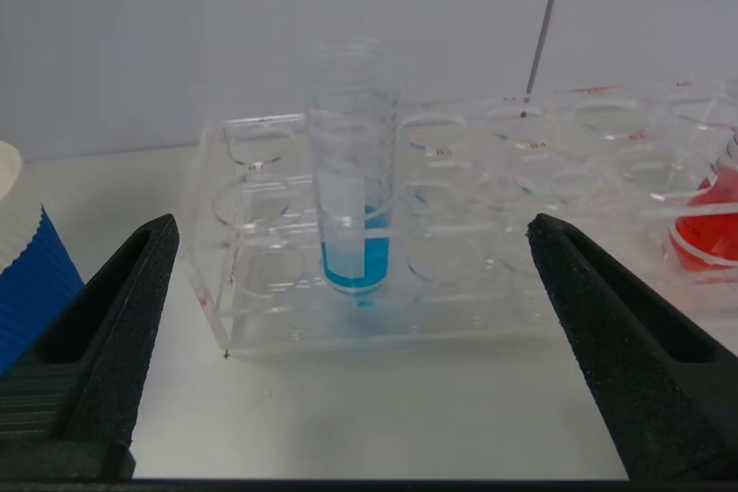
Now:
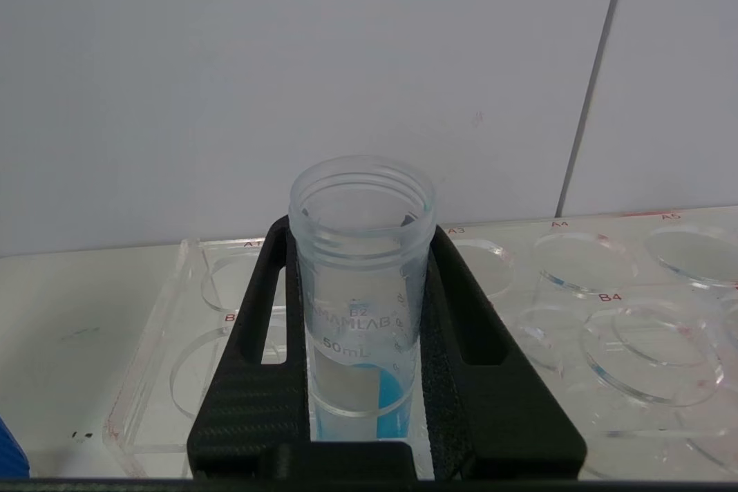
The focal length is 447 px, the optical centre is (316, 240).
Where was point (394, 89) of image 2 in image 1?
out of view
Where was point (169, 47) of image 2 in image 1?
out of view
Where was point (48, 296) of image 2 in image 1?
[76, 193]
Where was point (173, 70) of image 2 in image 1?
out of view
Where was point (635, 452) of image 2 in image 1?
hidden
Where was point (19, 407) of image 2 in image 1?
hidden
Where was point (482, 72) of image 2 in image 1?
out of view
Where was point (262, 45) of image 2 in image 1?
out of view
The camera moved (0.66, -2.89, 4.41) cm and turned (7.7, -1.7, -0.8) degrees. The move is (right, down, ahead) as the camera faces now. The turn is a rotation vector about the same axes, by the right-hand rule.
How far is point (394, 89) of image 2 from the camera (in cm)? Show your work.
In image 1: out of view, so can't triangulate
Depth: about 23.0 cm
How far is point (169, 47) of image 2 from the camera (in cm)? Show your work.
In image 1: out of view, so can't triangulate
Depth: about 22.0 cm
